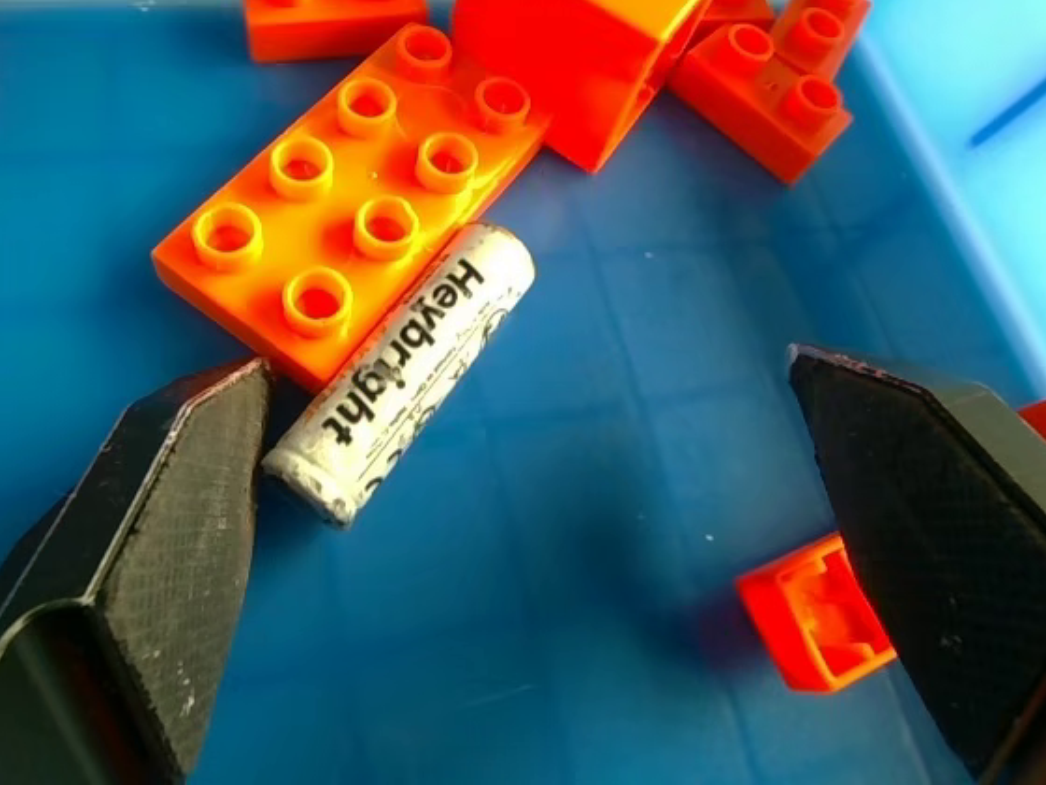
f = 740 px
Operator: Planning a pinch grasp on the battery: how wide is it in inches?
Robot: Roughly 0.5 inches.
Operator: What's the z-distance of the blue bin from the camera in inches?
Robot: That's 4.0 inches.
